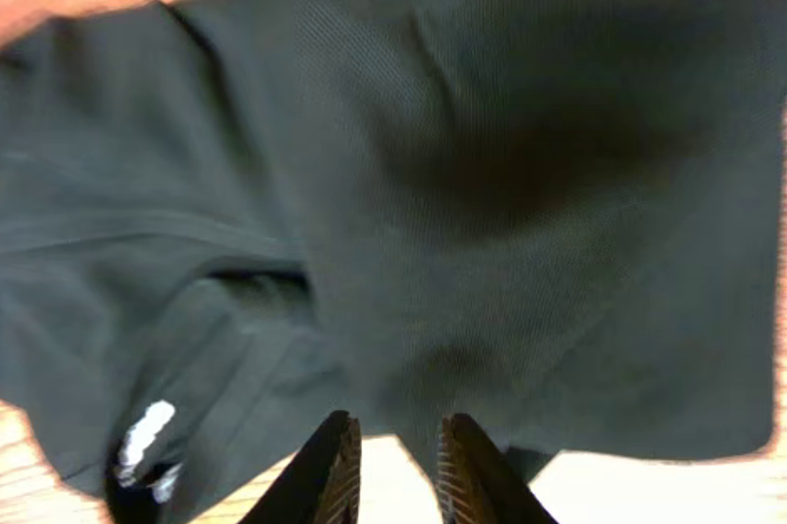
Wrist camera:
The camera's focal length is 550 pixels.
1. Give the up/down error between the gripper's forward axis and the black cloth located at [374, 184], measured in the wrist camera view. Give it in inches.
Around 0.8 in up, I think.
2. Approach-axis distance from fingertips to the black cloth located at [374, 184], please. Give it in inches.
Around 3.2 in forward.
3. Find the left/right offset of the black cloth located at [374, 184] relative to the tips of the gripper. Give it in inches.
Probably 0.3 in to the left.
